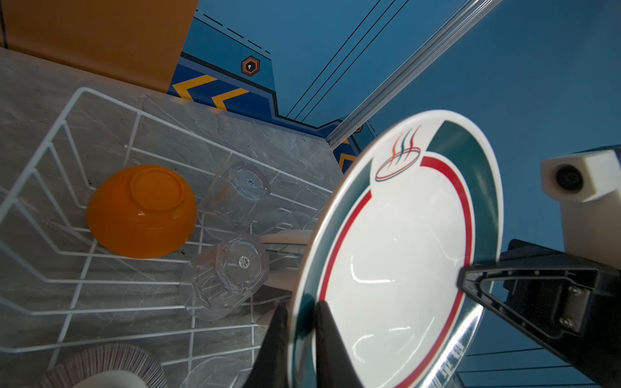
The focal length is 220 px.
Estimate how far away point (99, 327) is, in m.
0.226
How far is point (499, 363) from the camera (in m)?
0.567
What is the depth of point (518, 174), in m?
0.541
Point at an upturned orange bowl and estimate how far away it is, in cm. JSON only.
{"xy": [141, 210], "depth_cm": 23.8}
